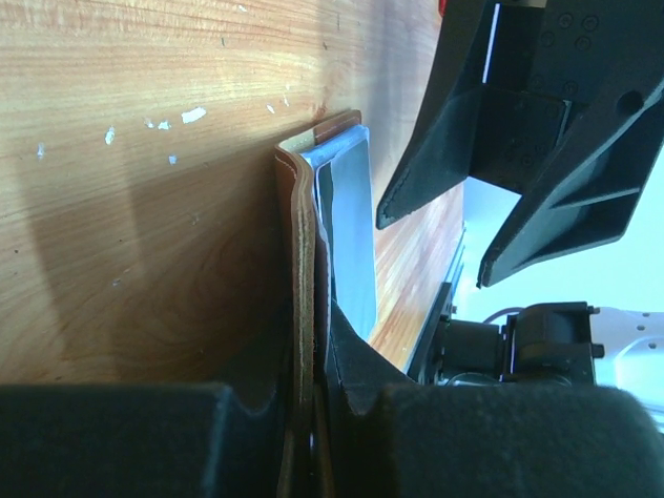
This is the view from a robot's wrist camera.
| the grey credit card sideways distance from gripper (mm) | right 8 |
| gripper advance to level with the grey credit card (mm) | 49 |
